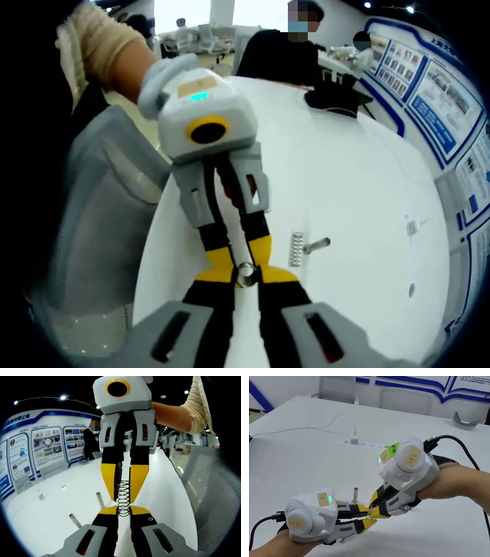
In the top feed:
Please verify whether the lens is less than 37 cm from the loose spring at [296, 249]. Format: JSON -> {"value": true}
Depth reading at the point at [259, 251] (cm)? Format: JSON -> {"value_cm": 13.2}
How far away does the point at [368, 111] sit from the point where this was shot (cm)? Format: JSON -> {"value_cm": 220.8}
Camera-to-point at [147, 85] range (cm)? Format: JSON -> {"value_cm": 7.8}
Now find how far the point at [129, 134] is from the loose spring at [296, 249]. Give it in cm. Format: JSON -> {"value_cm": 30.3}
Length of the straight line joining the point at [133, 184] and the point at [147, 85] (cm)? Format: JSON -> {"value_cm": 23.0}
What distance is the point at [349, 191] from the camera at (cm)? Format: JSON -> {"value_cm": 29.2}
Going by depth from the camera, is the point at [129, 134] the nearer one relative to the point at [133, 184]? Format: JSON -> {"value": true}
